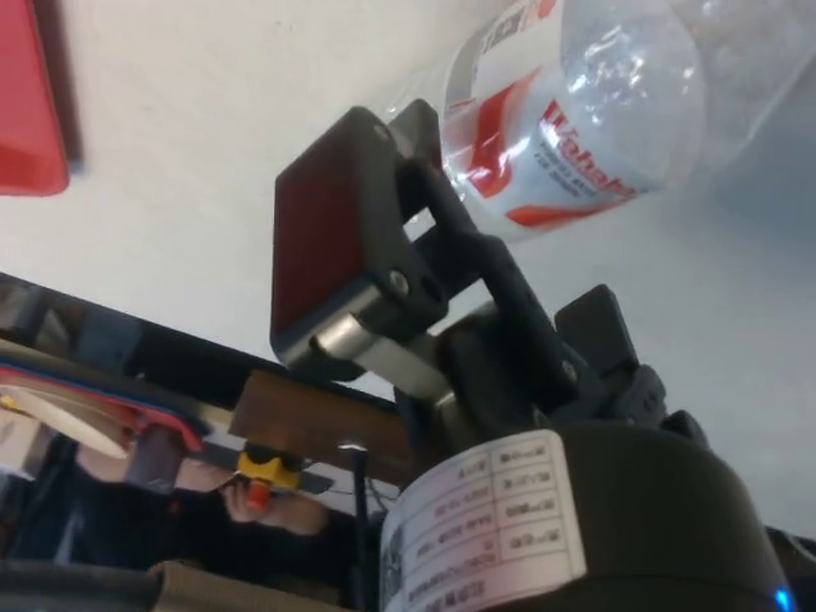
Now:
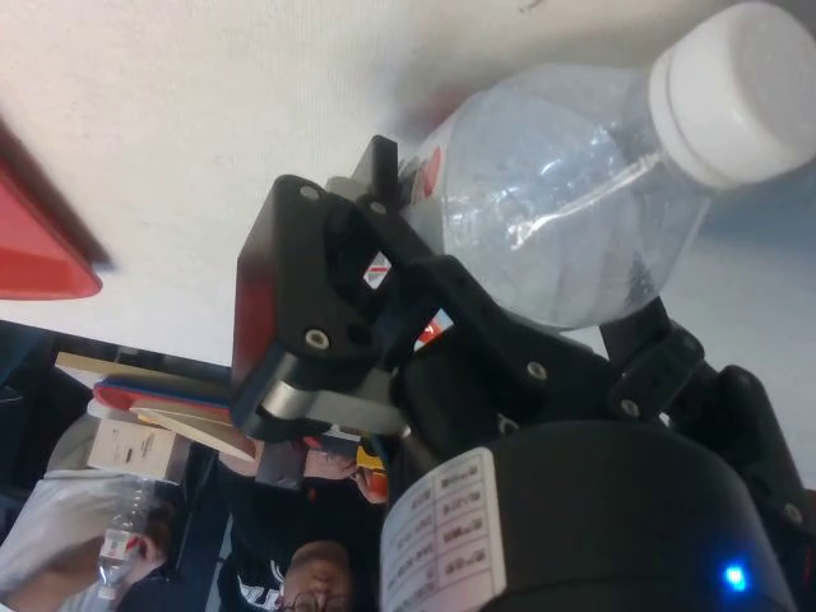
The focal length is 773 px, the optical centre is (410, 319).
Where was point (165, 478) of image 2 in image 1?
[20, 469]
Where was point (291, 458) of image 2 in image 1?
[167, 459]
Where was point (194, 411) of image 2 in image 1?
[71, 395]
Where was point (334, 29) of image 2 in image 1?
out of view
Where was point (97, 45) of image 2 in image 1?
out of view
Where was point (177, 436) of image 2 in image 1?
[41, 426]
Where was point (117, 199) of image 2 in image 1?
[133, 74]
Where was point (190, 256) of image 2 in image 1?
[181, 162]
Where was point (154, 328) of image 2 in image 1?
[90, 262]
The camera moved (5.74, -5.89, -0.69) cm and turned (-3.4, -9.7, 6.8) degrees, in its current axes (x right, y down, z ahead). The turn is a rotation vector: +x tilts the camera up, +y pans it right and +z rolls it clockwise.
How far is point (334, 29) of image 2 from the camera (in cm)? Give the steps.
Match in image 1: out of view, so can't triangulate
Depth by eye ≈ 20.1 cm
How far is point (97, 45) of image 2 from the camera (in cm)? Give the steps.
Match in image 1: out of view, so can't triangulate
Depth by eye ≈ 23.0 cm
